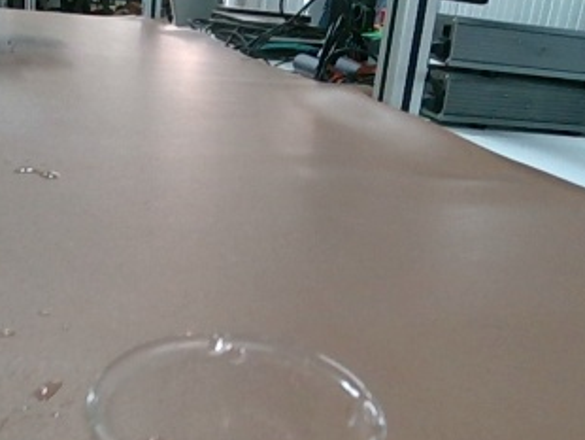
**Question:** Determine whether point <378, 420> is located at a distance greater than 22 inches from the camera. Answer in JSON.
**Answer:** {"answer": false}

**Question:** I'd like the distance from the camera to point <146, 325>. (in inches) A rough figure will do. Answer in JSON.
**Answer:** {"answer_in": 11}

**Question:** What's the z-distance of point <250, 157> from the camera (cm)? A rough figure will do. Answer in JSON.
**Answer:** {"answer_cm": 55}

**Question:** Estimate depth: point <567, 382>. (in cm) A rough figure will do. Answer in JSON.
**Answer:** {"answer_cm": 27}

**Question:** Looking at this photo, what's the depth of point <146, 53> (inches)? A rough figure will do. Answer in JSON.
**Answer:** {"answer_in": 43}

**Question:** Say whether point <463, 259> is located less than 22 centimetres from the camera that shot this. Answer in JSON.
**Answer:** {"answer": false}

